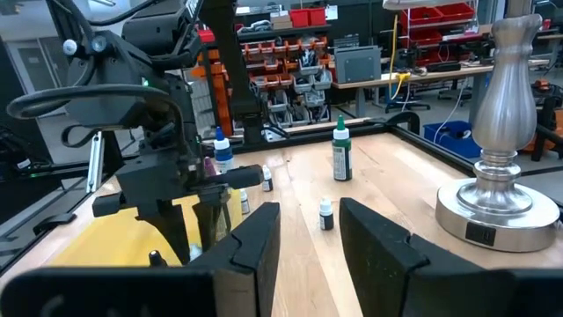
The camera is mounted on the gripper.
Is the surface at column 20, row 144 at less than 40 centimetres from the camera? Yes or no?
no
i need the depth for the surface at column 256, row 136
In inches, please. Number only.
29.3
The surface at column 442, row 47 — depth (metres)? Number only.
3.539
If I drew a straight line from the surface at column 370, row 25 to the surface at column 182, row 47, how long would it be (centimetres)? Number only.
385.3
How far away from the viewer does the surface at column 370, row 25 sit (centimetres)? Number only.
356.9
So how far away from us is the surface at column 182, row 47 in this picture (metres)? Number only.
0.276
